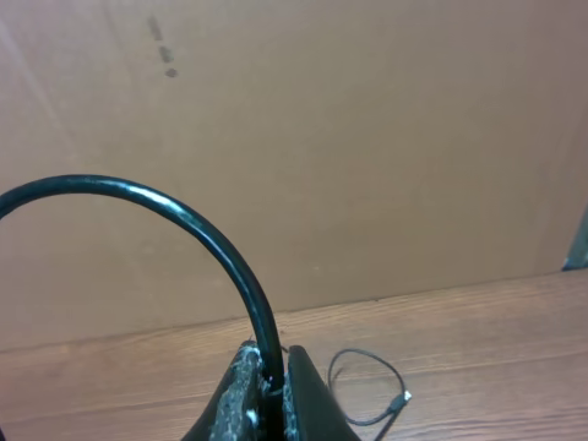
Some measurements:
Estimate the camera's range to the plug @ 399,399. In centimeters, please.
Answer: 65.3cm.
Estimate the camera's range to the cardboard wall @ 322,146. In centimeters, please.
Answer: 60.8cm.
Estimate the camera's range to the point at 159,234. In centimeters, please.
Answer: 70.1cm.
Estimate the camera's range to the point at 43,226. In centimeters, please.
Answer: 67.9cm.
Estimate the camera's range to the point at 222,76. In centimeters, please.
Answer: 54.0cm.
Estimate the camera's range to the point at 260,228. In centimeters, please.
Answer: 70.2cm.
